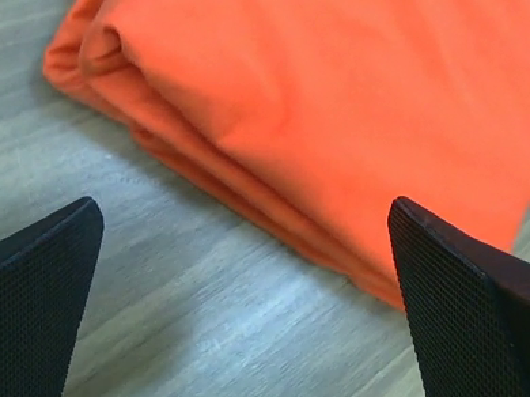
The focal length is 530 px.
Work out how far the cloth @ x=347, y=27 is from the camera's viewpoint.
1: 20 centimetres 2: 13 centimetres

1: 20 centimetres

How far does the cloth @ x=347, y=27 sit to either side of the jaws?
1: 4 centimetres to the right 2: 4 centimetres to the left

1: 4 centimetres to the right

